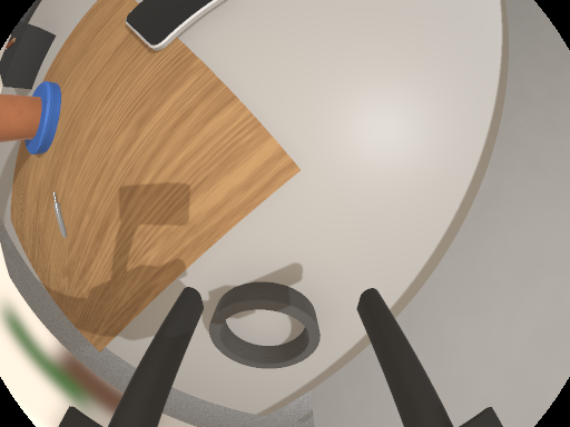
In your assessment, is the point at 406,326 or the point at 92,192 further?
the point at 406,326

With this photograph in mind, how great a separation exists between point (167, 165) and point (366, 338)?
252 mm

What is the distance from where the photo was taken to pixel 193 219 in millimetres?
140

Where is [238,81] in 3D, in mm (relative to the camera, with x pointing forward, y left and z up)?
(118, 32, 90)

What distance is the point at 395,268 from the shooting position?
159mm

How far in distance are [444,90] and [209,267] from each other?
25.4 cm

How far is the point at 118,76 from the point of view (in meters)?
0.105

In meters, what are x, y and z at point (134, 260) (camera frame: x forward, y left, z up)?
(0.149, 0.139, -0.044)

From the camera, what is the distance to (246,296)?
0.461ft

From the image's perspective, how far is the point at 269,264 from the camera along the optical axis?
0.503ft

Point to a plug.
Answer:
(59, 217)

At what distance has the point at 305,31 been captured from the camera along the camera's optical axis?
0.351ft

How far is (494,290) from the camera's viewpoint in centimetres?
14.8

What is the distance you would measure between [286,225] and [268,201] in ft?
0.069

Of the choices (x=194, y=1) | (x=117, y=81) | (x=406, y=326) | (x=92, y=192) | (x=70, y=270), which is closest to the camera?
(x=194, y=1)

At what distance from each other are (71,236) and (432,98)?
15.32 inches

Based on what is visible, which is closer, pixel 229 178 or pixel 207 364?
pixel 229 178

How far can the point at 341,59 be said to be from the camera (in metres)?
0.114
